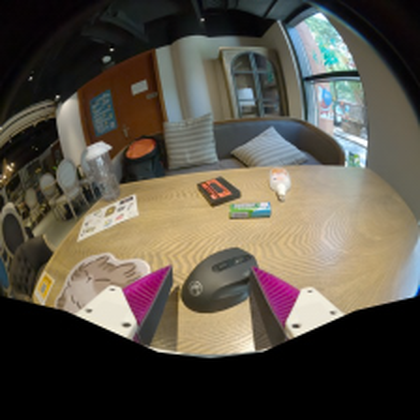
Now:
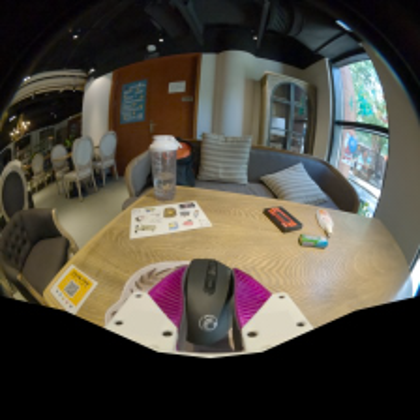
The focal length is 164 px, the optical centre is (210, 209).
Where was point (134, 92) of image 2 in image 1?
[101, 104]
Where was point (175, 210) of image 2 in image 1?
[114, 208]
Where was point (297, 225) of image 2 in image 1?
[232, 195]
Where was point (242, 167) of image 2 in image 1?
[209, 146]
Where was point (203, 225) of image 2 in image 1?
[130, 216]
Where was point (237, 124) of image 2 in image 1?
[205, 106]
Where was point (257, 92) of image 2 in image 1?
[219, 70]
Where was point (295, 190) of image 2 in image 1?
[267, 155]
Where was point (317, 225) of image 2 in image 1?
[268, 189]
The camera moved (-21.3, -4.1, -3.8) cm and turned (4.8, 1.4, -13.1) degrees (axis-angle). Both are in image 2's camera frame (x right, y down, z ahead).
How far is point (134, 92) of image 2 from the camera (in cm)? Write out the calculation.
Match in image 1: (101, 104)
Lens distortion: too large to triangulate
Depth by eye ≈ 229.6 cm
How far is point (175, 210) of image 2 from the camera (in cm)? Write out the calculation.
Match in image 1: (114, 208)
Lens distortion: too large to triangulate
Depth by eye ≈ 50.8 cm
